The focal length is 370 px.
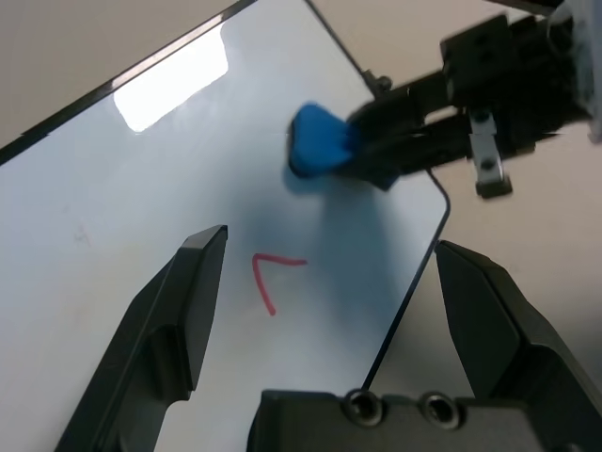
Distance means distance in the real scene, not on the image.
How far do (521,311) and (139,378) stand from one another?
0.273 ft

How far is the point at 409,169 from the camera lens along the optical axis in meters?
0.214

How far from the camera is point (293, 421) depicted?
0.057m

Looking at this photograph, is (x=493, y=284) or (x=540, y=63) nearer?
(x=493, y=284)

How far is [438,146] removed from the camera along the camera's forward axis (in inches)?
7.73

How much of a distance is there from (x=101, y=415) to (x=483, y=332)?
3.34 inches

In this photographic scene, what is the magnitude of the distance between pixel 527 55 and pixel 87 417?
191 millimetres

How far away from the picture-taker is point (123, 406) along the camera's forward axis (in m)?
0.064

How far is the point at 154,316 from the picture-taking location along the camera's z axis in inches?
3.12

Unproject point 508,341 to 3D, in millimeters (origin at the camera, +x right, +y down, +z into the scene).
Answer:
(46, 25, 82)

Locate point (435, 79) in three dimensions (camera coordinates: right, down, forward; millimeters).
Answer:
(72, -80, 199)

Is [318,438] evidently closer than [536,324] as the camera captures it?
Yes

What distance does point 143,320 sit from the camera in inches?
3.08

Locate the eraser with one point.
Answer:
(320, 142)

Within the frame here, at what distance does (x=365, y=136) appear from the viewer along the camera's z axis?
23.1 cm

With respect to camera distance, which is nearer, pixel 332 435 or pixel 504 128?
pixel 332 435

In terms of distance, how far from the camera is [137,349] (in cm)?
7.2
